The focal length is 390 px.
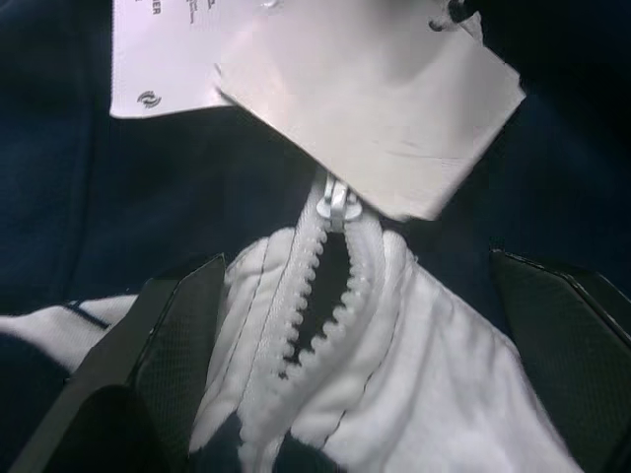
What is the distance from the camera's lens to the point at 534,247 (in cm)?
10.5

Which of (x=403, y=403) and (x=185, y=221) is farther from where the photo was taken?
(x=185, y=221)

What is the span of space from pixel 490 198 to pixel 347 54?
5.6 centimetres

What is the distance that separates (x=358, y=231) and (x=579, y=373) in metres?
0.05

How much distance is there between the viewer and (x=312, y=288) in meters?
0.09

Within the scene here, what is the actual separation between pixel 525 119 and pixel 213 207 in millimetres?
90

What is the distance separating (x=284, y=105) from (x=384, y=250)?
0.146 feet

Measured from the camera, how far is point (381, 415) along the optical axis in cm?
7.7

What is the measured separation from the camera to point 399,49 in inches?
4.21

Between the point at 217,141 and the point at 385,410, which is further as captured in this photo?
the point at 217,141

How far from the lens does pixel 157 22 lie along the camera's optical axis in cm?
11.1

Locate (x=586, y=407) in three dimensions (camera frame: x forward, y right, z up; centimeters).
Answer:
(6.9, 4.9, -3.1)

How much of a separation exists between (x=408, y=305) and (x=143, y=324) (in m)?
0.06

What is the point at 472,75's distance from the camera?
10.3 centimetres

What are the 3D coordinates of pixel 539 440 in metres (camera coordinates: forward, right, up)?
(0.075, 0.044, -0.040)

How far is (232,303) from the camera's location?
9.5 cm

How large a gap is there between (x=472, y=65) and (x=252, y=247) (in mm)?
77

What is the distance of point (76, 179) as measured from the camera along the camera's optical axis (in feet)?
0.34

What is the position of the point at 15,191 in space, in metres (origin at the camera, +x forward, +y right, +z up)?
(0.102, -0.079, 0.012)

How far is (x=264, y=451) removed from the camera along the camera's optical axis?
77 mm
